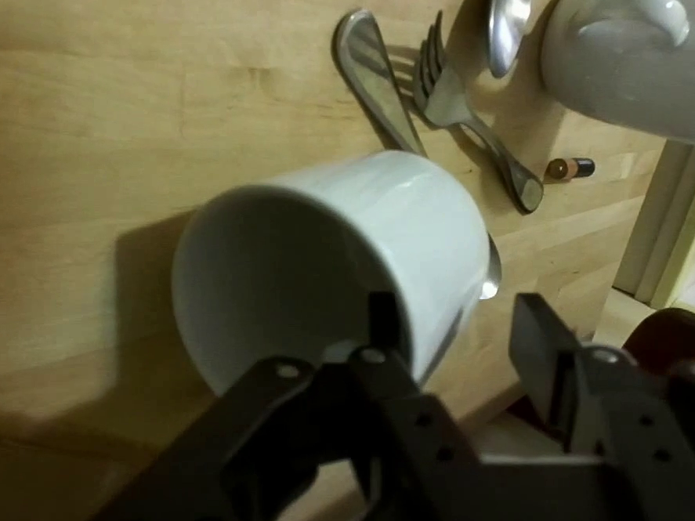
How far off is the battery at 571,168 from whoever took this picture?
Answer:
37.9 centimetres
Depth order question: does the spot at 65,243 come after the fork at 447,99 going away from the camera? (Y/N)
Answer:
N
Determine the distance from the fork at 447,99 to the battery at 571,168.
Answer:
15.0 centimetres
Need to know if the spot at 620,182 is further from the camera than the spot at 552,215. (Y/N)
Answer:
Y
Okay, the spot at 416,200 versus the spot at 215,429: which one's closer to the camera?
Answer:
the spot at 215,429
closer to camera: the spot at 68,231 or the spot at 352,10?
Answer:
the spot at 68,231
